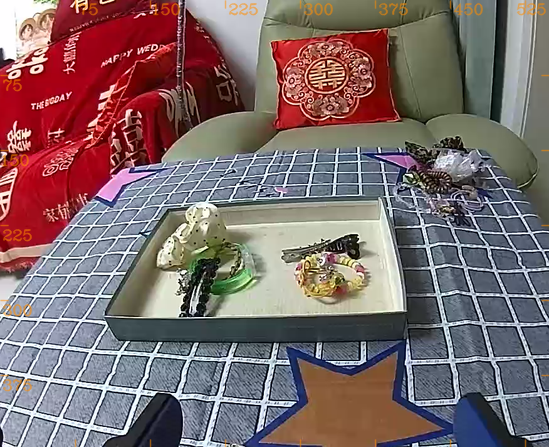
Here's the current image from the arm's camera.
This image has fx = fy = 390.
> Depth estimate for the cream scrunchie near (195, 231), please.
43.2 cm.
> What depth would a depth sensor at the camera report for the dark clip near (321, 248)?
44.3 cm.
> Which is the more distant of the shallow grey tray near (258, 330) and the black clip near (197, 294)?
The black clip.
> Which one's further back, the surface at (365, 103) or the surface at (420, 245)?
The surface at (365, 103).
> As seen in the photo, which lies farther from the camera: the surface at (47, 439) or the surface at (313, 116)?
The surface at (313, 116).
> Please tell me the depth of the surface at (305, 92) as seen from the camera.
123.0 cm.
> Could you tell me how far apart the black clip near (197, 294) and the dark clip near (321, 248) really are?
15.1 cm.
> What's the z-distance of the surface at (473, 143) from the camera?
90.0 cm.
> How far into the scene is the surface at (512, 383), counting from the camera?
25.6 cm.
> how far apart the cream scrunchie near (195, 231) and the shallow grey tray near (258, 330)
15.1 cm.
